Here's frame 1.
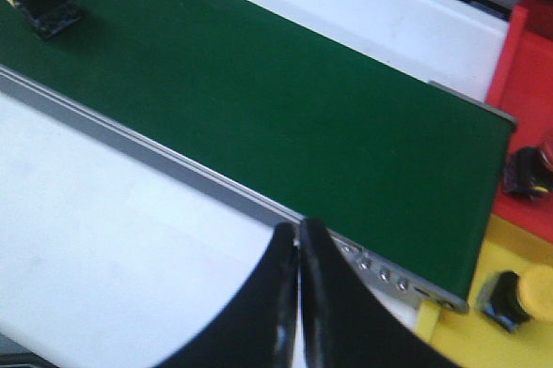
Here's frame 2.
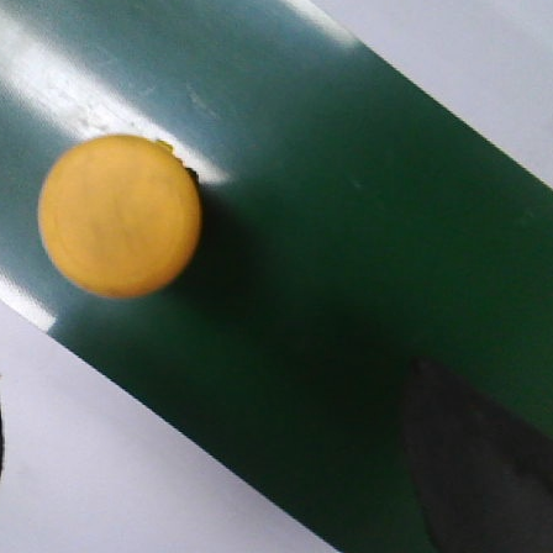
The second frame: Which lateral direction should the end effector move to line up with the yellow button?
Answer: left
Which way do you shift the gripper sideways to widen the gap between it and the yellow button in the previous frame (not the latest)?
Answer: left
